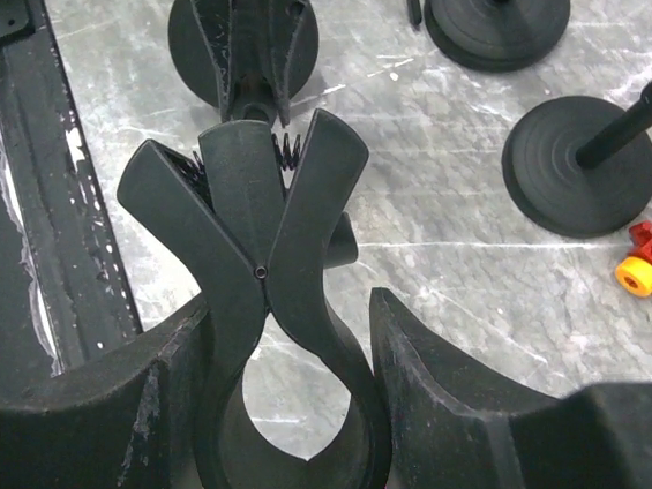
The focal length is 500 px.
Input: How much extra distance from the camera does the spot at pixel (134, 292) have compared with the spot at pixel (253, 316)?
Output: approx. 0.261 meters
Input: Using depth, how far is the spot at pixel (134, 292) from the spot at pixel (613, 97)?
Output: approx. 0.404 meters
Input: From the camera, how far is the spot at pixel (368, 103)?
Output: approx. 0.403 meters
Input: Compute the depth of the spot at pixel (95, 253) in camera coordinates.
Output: approx. 0.388 meters
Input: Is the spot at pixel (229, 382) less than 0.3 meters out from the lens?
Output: yes
